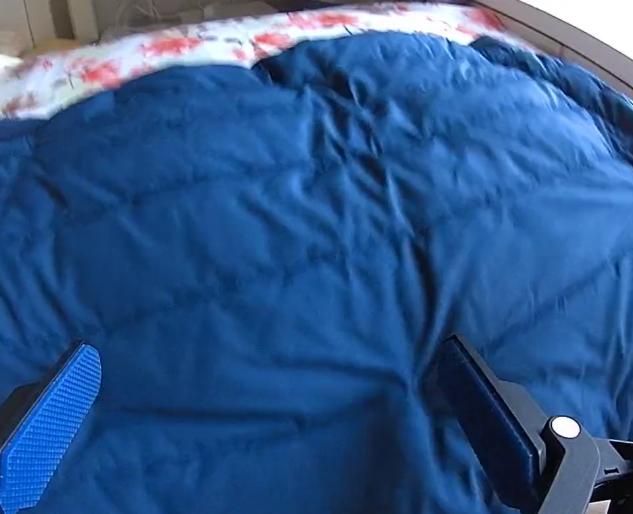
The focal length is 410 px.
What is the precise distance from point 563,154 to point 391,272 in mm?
144

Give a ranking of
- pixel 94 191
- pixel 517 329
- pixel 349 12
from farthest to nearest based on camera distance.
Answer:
pixel 349 12 > pixel 94 191 > pixel 517 329

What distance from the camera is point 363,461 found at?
11.6cm

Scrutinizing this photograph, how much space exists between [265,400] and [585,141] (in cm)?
24.3

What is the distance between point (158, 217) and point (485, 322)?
133 millimetres

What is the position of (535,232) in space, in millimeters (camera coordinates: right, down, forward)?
(101, -10, 166)

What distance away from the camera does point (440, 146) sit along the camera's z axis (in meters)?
0.192

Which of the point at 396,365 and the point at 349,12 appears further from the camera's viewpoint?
the point at 349,12

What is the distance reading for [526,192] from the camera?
0.592 feet

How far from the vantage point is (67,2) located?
2.658 feet

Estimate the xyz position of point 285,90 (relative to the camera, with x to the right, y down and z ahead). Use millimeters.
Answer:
(-16, -94, 216)

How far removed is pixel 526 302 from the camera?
0.477 feet

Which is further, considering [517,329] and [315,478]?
[517,329]

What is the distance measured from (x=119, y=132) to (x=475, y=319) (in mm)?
188

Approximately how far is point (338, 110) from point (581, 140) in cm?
16.1

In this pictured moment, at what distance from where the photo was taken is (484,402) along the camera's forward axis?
0.292 feet

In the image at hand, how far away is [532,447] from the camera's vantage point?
2.70 inches

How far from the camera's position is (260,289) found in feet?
0.465

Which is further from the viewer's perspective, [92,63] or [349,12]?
[349,12]

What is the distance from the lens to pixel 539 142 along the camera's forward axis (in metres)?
0.203

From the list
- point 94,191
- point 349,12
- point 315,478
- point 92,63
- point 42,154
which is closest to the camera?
point 315,478

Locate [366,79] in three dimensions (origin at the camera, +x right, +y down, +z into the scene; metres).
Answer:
(0.031, -0.103, 0.220)

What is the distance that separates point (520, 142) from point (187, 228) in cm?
18.2
